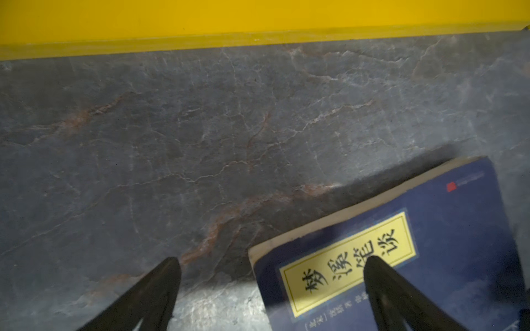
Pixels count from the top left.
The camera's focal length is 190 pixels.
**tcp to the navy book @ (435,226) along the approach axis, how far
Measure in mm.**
37 millimeters.

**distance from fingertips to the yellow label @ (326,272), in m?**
0.049 meters.

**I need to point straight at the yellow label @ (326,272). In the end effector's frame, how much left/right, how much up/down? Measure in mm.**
Right by 39 millimeters and down by 26 millimeters.

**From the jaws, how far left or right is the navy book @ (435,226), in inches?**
Right by 4.7 inches.

